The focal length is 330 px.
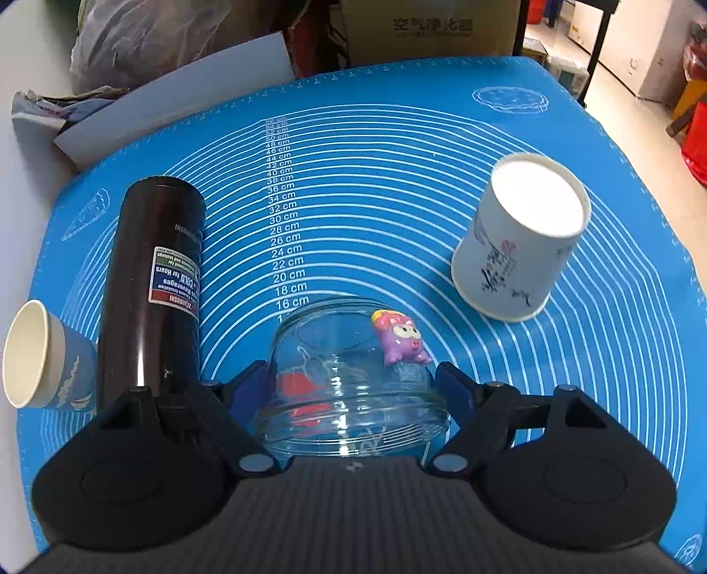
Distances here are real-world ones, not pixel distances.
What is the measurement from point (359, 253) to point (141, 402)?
16.3cm

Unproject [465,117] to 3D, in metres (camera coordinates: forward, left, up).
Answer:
(0.265, -0.102, 0.157)

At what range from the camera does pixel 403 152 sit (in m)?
0.251

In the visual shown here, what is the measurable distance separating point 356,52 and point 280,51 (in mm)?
125

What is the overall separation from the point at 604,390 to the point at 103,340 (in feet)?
0.988

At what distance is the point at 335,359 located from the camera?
11.8cm

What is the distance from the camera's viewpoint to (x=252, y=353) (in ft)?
0.641

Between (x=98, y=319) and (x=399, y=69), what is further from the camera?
(x=399, y=69)

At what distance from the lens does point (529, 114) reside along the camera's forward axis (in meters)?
0.262

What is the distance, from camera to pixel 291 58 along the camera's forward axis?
294mm

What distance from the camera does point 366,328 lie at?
4.97 inches

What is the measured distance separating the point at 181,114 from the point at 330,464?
0.411m

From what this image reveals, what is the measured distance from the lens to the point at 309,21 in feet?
0.999

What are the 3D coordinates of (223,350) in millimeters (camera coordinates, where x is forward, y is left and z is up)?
(198, 85, -42)

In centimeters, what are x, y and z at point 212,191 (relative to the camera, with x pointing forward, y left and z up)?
(25.9, 12.4, 8.2)

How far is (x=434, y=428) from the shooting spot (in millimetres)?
115

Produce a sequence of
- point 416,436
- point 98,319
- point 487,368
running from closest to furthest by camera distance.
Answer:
point 416,436, point 487,368, point 98,319

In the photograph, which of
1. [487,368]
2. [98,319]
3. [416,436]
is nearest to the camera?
[416,436]

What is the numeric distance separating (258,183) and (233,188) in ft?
0.076

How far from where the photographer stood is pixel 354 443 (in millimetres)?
101

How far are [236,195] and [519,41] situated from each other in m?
0.484

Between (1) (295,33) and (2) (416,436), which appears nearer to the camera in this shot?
(2) (416,436)
